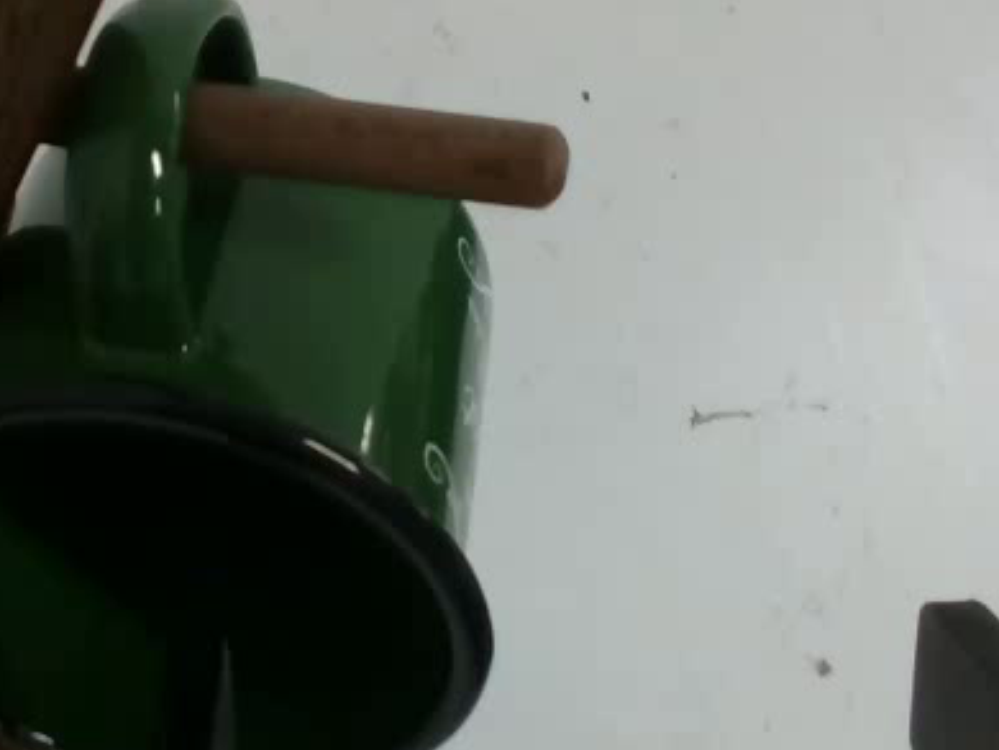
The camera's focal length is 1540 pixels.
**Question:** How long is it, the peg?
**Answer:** about 0.044 m

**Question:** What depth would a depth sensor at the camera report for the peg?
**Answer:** about 0.178 m

